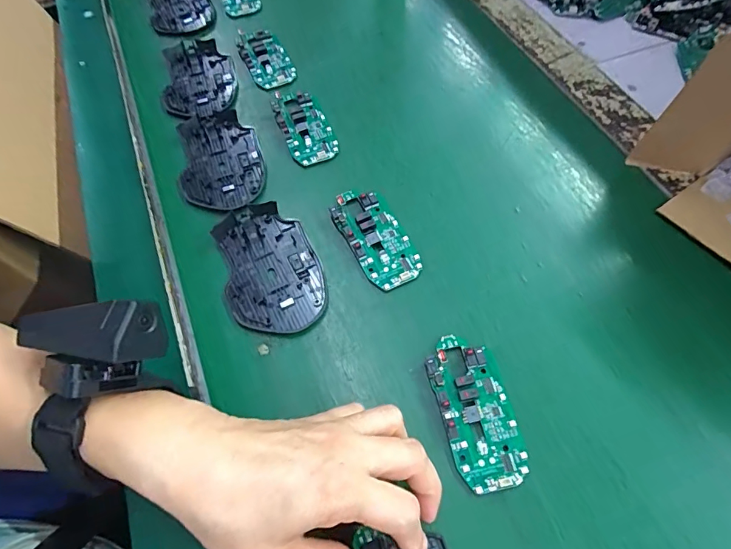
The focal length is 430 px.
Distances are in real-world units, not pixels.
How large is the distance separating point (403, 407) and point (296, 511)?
111 mm

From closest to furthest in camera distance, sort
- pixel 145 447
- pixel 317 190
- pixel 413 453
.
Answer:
pixel 145 447
pixel 413 453
pixel 317 190

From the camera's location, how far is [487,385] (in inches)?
11.37

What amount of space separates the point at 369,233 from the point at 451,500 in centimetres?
19.6

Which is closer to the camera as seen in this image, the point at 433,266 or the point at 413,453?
the point at 413,453

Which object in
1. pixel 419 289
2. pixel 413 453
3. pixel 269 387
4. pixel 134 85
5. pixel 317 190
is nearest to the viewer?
pixel 413 453

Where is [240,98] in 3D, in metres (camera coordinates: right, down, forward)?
(-0.125, -0.176, 0.431)

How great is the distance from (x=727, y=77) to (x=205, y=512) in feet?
1.333

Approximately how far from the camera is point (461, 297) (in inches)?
12.78

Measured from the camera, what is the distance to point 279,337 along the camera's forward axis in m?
0.314

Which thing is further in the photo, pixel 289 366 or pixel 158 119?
pixel 158 119

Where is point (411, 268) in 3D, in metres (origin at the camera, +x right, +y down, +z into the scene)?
(0.036, -0.004, 0.335)

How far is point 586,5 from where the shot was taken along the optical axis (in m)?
0.473

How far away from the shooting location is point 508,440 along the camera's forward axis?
27.3 cm

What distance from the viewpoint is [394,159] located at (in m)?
0.390

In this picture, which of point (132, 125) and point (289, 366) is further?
point (132, 125)

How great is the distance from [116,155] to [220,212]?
12.4 centimetres

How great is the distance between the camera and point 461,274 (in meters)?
0.333

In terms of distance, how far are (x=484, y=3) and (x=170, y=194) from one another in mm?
405

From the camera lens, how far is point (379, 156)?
1.286 ft

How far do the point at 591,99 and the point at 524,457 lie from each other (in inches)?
13.39

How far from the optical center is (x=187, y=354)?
12.26 inches

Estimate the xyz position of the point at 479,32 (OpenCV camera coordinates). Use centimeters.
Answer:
(12.4, -26.4, 47.2)
